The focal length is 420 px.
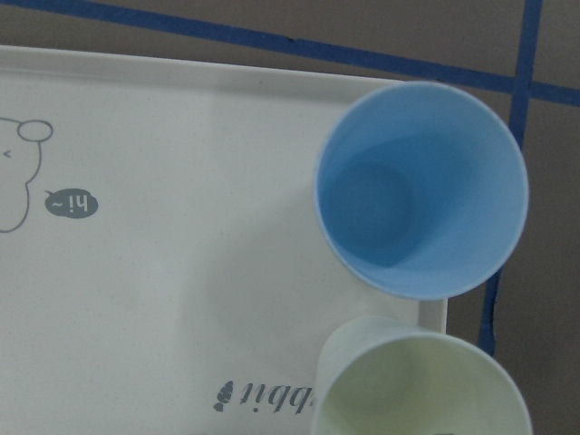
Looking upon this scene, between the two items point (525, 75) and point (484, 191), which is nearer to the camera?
point (484, 191)

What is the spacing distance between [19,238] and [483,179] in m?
0.228

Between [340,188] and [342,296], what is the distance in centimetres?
5.8

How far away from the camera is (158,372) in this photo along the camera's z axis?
0.222 meters

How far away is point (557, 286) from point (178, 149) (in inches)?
8.72

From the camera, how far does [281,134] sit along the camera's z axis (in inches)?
9.04

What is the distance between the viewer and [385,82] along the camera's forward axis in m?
0.228

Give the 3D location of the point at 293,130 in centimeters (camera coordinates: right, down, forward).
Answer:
(0.1, -4.9, 23.0)

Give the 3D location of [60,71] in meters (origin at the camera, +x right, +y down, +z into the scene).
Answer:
(-0.124, -0.081, 0.227)

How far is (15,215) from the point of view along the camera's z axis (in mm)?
223

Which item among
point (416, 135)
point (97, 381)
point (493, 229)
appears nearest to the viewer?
point (493, 229)

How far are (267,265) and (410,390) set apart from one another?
9.9 cm

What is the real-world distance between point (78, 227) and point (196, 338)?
86 mm

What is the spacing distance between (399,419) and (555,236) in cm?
13.2

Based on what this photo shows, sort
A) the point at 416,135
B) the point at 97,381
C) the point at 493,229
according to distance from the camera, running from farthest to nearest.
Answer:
the point at 97,381
the point at 416,135
the point at 493,229

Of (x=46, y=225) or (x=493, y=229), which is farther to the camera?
(x=46, y=225)

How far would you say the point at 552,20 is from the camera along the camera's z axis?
23.9cm

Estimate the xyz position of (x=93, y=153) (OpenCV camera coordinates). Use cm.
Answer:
(-10.6, -3.6, 22.6)

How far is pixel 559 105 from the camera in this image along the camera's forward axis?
0.236 metres

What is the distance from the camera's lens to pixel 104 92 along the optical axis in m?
0.228

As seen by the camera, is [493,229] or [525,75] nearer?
[493,229]

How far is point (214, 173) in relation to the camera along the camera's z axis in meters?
0.228

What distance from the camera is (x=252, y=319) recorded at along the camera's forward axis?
0.737 ft
